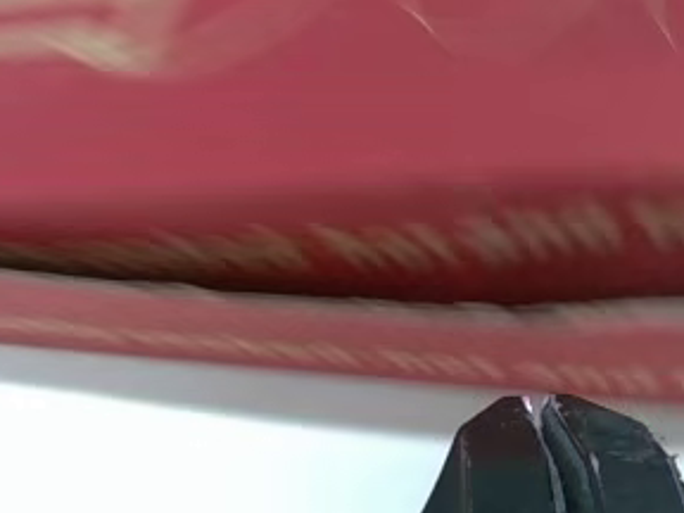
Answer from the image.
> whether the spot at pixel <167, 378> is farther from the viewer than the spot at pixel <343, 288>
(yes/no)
Yes.
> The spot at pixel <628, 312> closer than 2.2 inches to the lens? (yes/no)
No.
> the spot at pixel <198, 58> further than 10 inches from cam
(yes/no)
No.
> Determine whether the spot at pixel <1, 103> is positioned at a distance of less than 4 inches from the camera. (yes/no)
No.
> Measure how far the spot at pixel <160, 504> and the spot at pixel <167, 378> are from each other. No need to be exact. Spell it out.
One inch.
